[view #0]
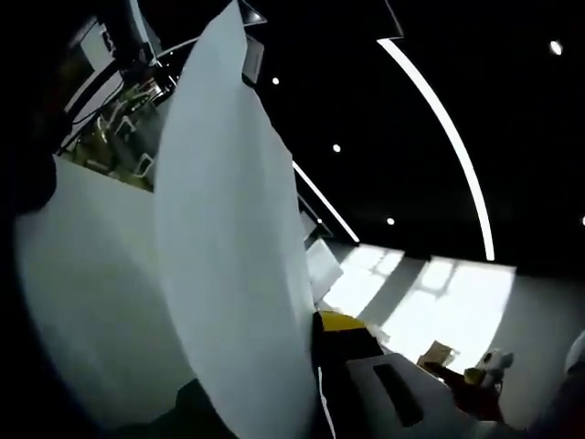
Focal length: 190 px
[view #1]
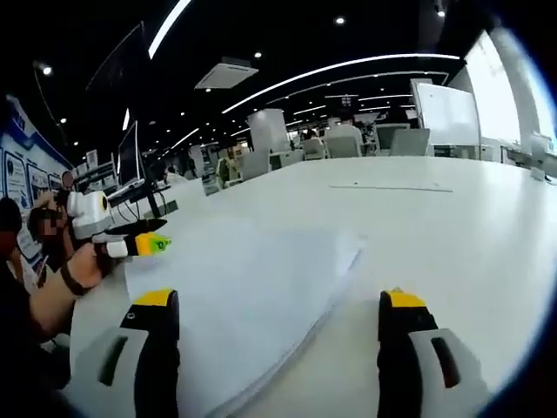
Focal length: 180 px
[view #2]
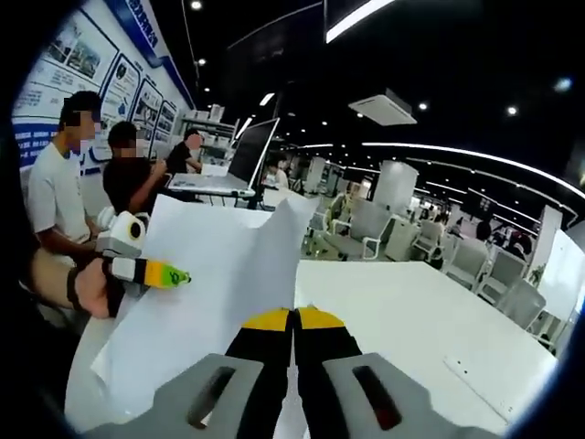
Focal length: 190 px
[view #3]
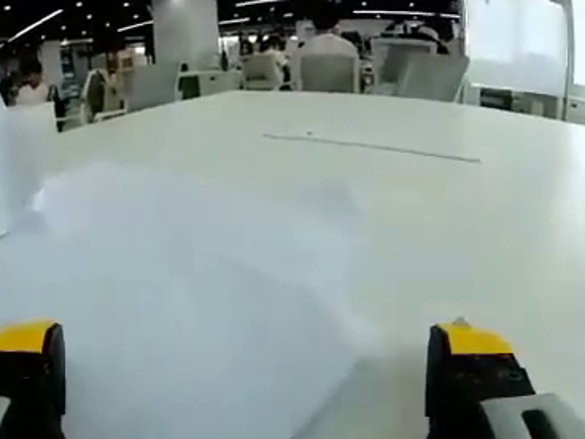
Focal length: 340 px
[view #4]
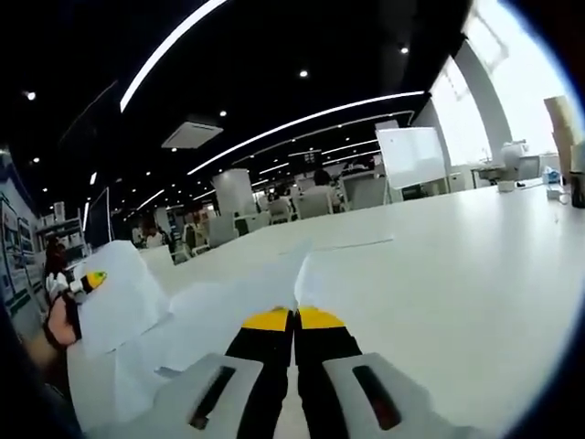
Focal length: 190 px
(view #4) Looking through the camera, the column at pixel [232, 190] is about seventeen feet away.
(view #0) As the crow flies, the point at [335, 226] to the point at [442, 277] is twelve feet.
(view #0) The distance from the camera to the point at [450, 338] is five feet.
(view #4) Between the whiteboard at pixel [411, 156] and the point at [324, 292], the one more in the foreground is the point at [324, 292].
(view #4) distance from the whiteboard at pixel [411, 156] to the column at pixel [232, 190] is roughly fifteen feet
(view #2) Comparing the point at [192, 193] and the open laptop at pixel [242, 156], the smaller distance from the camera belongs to the point at [192, 193].
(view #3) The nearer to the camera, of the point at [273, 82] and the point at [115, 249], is the point at [115, 249].
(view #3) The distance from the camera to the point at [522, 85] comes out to five feet.
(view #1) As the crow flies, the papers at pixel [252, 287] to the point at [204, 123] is nineteen feet.
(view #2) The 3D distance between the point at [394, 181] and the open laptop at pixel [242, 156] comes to eighteen feet.
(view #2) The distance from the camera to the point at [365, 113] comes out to ten feet.
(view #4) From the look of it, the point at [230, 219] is eight feet from the camera.
